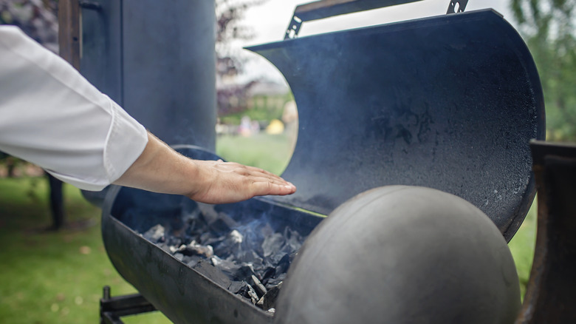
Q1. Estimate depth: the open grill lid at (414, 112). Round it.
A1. 105 centimetres.

